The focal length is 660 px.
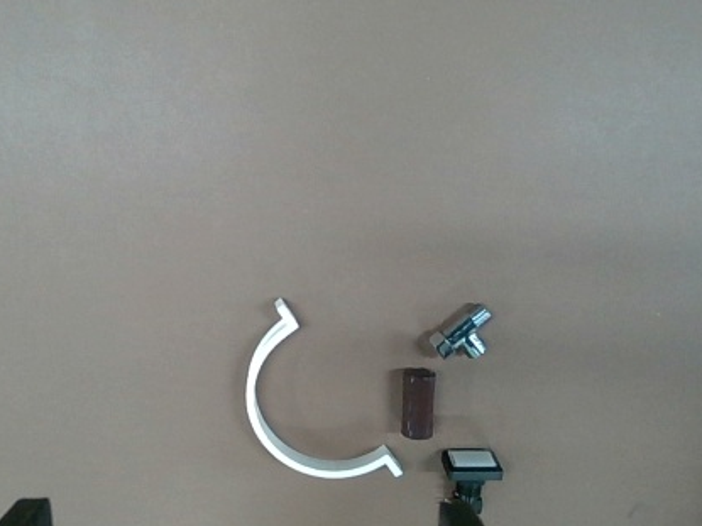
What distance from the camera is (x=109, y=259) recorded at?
573 millimetres

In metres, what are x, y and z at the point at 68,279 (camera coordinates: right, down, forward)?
(-0.256, 0.015, 0.571)

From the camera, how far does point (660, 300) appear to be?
2.083ft

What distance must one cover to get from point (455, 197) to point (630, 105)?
17.0 cm

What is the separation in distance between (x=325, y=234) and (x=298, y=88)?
0.420 feet

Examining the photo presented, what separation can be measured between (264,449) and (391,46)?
1.256 ft

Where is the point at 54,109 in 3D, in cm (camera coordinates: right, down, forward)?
(-25.6, -13.3, 54.8)

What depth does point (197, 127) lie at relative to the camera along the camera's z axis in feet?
1.852

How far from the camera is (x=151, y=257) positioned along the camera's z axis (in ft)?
1.891

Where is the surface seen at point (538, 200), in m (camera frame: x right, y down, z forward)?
(0.166, -0.055, 0.608)

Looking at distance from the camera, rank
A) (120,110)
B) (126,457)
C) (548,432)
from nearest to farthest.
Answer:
(120,110) < (126,457) < (548,432)

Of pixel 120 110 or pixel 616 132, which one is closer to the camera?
pixel 120 110

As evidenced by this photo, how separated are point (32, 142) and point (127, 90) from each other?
0.313 ft

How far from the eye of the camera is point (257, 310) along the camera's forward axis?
59.5 cm

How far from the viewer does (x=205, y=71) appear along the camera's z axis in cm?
55.9

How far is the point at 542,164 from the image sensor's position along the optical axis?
60.3 cm

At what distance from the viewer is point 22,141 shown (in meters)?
0.549

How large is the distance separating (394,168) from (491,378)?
8.55 inches

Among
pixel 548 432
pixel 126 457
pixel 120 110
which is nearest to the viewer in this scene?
pixel 120 110

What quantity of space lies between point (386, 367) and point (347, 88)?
25.4 cm

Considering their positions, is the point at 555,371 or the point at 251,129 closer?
the point at 251,129

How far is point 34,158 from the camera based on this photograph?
1.812ft

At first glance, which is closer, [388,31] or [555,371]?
[388,31]
